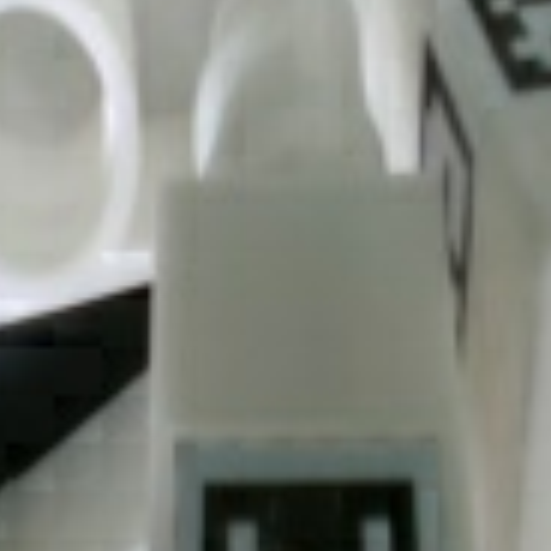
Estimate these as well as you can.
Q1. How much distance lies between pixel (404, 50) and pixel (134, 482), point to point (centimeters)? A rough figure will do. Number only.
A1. 7

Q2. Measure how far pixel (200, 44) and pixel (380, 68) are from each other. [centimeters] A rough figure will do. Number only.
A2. 4

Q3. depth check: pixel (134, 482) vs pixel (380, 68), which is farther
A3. pixel (134, 482)

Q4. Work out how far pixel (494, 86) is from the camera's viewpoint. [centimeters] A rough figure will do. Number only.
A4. 11

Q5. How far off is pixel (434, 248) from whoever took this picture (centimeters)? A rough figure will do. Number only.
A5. 9

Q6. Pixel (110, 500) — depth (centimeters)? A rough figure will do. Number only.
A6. 18

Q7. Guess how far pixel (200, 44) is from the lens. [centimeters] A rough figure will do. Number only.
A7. 17

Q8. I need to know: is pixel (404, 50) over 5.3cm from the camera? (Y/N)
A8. Y

